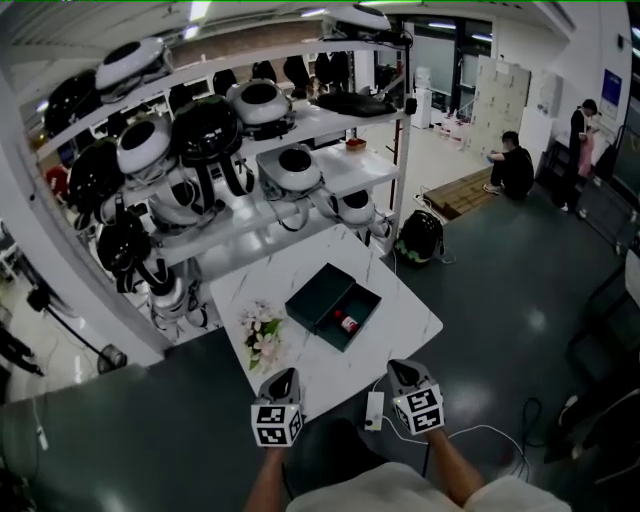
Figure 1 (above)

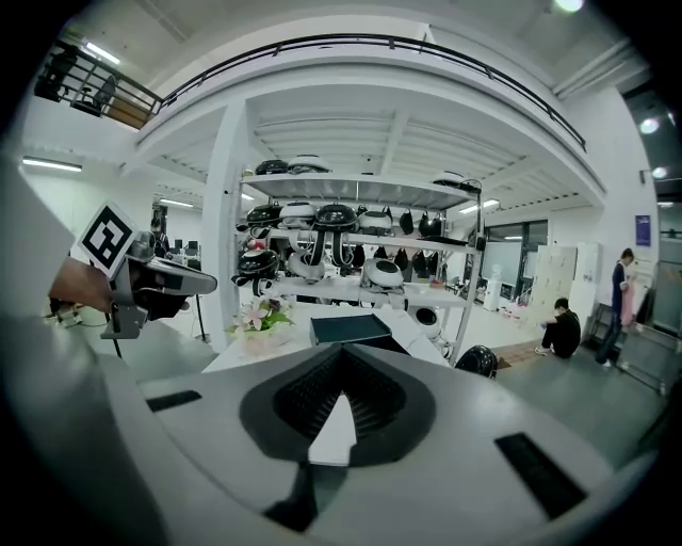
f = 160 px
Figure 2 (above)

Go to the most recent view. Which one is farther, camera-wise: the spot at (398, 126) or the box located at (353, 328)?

the spot at (398, 126)

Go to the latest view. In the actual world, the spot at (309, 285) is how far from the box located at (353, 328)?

0.83 m

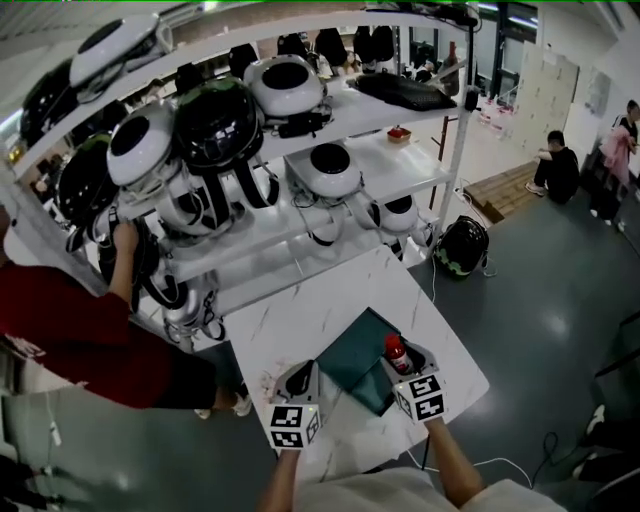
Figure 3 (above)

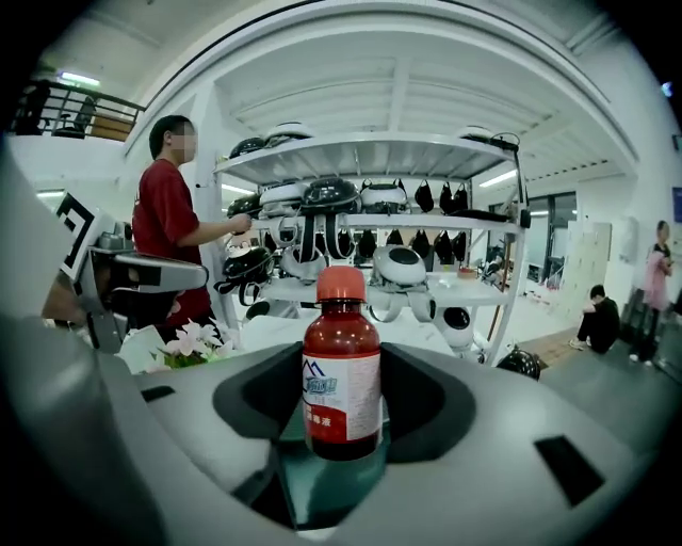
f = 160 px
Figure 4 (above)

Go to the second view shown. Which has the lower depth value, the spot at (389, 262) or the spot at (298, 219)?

the spot at (298, 219)

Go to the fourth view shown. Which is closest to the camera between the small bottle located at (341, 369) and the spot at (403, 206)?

the small bottle located at (341, 369)

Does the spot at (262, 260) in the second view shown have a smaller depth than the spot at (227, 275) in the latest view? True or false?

false

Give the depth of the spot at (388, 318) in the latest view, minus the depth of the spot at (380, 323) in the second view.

0.23 m

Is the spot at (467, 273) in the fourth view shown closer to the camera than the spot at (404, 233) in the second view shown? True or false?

true

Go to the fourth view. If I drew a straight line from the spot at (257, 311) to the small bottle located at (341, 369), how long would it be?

1.19 m

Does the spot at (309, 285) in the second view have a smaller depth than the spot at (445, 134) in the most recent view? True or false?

true

